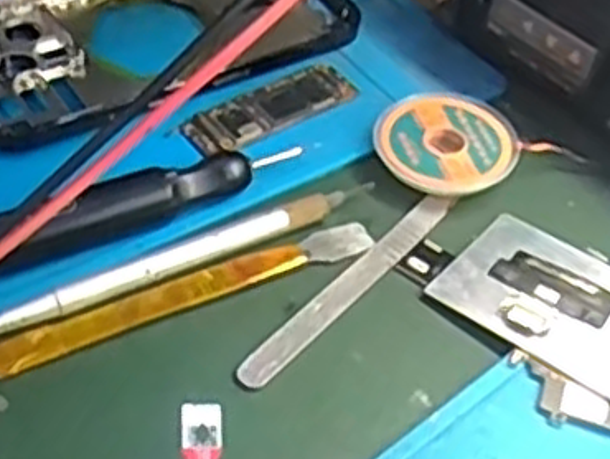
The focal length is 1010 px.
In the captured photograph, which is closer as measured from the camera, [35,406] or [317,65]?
[35,406]

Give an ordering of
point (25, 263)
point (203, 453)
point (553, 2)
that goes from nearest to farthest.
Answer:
point (203, 453) < point (25, 263) < point (553, 2)

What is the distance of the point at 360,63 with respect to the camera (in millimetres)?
369

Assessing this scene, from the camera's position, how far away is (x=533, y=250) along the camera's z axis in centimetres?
31.5

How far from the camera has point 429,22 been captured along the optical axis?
1.266 ft

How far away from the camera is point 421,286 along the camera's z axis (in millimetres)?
305

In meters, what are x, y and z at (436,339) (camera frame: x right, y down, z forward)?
(0.037, 0.031, 0.292)

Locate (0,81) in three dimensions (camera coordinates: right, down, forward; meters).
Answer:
(-0.101, -0.049, 0.332)

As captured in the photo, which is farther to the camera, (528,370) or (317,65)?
(317,65)

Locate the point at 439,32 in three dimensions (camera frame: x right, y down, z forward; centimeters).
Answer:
(4.9, -7.2, 38.2)

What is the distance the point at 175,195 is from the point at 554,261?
0.116m

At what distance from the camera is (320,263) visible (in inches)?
12.07

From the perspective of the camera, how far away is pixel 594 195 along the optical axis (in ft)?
1.115

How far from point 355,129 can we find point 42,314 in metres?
0.126

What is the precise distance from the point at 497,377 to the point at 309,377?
0.052 m

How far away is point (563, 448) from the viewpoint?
0.269 meters

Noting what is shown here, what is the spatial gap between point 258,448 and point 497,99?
166 mm

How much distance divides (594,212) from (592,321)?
5.1cm

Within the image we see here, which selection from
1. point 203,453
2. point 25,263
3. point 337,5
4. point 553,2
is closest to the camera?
point 203,453

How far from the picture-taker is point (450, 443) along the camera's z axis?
0.266 m

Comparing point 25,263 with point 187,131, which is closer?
point 25,263

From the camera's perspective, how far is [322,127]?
0.343 meters

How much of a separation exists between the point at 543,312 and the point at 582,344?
1.4 centimetres
